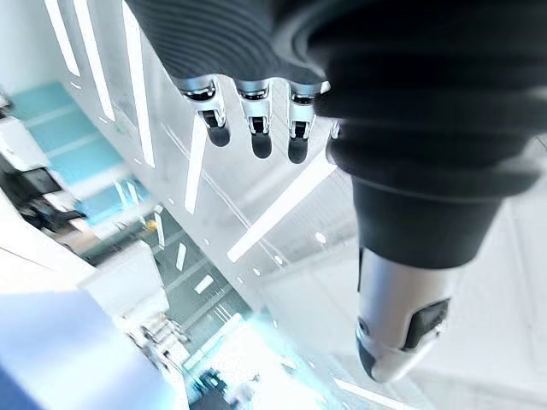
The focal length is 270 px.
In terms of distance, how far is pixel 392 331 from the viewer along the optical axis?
8.6cm

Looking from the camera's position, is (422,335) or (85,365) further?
(85,365)

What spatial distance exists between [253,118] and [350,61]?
0.111 metres

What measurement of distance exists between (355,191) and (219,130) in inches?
4.88

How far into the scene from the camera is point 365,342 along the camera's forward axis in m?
0.100

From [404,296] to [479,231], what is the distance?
0.027 m

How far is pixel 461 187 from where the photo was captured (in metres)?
0.062

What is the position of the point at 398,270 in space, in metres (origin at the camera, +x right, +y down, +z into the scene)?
(0.036, 0.015, 0.080)

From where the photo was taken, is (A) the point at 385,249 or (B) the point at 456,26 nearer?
(B) the point at 456,26

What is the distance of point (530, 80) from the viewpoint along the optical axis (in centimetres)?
4.9

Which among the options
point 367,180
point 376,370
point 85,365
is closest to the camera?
point 367,180

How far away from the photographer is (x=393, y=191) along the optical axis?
6.7 cm

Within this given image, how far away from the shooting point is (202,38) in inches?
2.89

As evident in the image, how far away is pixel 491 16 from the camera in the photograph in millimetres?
46

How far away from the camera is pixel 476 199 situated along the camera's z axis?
2.54 inches

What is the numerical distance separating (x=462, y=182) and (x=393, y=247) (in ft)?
0.081

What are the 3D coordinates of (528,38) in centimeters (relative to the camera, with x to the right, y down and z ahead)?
(4.4, -3.2, 4.7)

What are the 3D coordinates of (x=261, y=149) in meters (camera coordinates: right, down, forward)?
(-0.013, -0.052, 0.198)

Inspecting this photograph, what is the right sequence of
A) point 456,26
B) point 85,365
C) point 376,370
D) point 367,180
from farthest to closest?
point 85,365 > point 376,370 > point 367,180 > point 456,26

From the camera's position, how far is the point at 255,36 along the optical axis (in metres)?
0.069

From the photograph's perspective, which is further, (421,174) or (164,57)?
(164,57)
